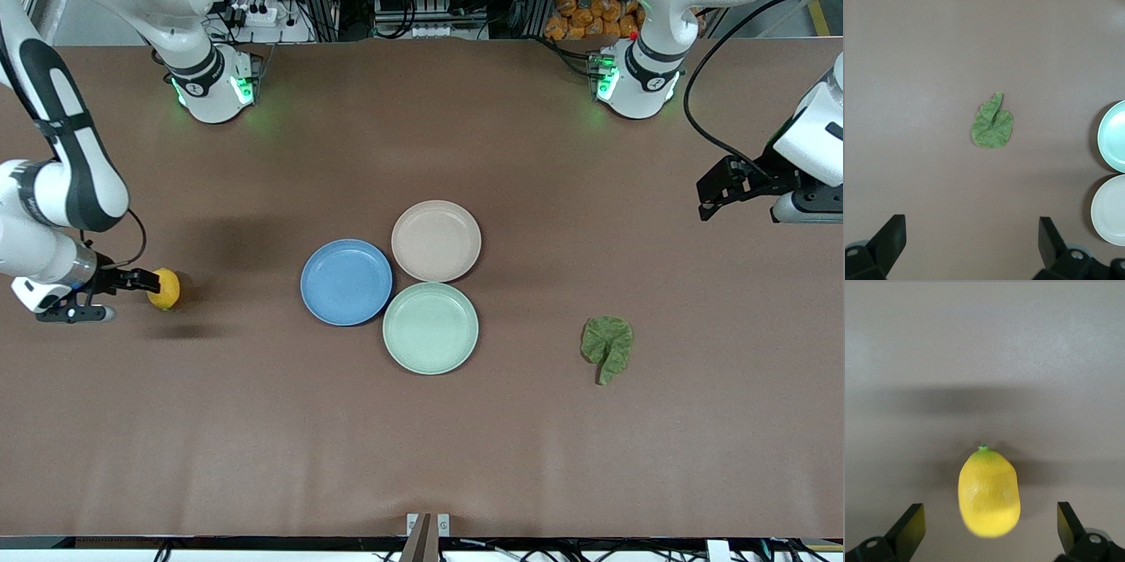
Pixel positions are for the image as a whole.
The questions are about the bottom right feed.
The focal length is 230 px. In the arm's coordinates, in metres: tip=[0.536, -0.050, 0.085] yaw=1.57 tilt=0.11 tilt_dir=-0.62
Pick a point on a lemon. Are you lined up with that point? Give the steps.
Lemon: at (989, 492)
Going straight down, the gripper lands at: (995, 482)
Offset right in the image ≈ -0.005 m
Offset up in the image ≈ -0.007 m
Image right, in the arm's axes = (cos(yaw), sin(yaw)) = (cos(1.57), sin(1.57)) = (0.001, 1.000)
Image up, in the arm's axes = (-sin(yaw), cos(yaw)) = (-1.000, 0.001)
Move = offset right × image right + offset up × image up = -0.005 × (0.001, 1.000) + (-0.007) × (-1.000, 0.001) = (0.007, -0.005) m
Target = tip + move = (0.536, -0.050) + (0.007, -0.005) = (0.543, -0.055) m
Length of the move = √(0.007² + (-0.005)²) = 0.009 m
Lined up (within 0.02 m)? 0.009 < 0.02, so yes
